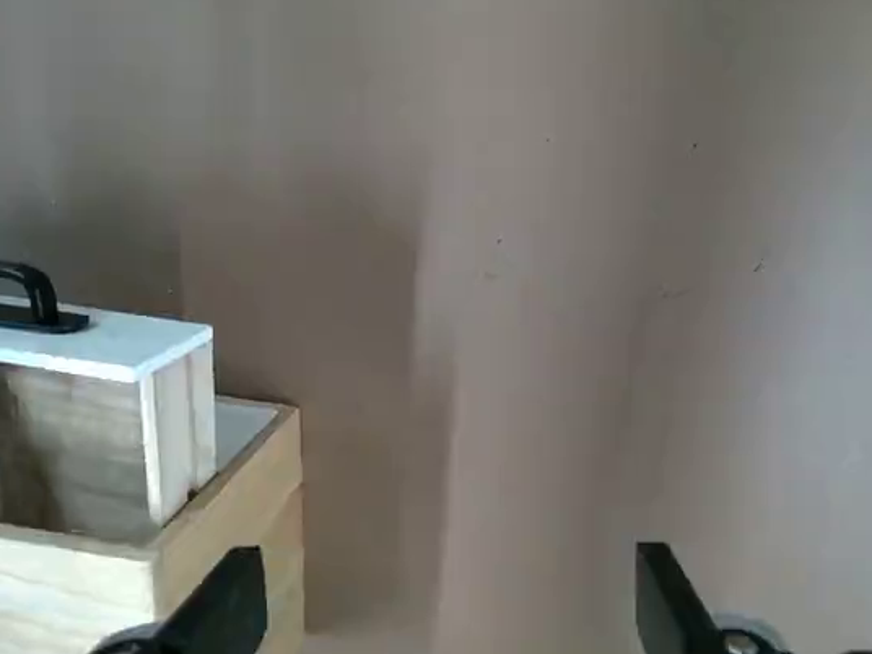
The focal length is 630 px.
the black handle at (x=41, y=316) left/right of gripper - left
TCP approach offset of the black handle at (x=41, y=316) - 22.3 cm
